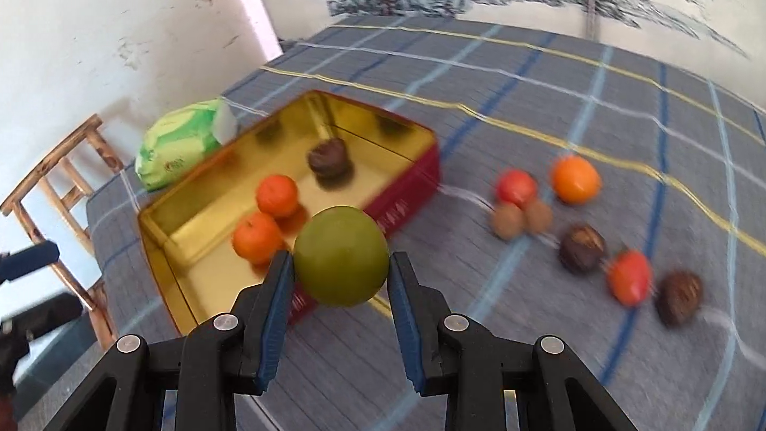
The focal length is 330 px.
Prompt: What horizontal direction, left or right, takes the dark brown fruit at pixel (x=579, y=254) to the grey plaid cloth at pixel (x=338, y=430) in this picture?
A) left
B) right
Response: A

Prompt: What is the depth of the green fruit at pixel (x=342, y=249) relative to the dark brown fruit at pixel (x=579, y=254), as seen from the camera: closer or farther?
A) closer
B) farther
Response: A

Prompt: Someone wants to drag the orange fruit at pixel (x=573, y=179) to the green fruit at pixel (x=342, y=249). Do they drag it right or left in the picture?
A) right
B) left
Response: B

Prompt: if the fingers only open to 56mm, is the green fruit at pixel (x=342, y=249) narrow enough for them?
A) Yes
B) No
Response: A

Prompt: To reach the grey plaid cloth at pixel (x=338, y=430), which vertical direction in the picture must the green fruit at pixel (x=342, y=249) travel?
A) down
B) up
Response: A

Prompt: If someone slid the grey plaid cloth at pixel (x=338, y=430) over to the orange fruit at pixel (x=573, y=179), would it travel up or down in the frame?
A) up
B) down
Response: A

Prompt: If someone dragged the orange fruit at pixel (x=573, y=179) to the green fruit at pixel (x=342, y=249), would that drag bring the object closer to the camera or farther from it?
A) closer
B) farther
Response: A

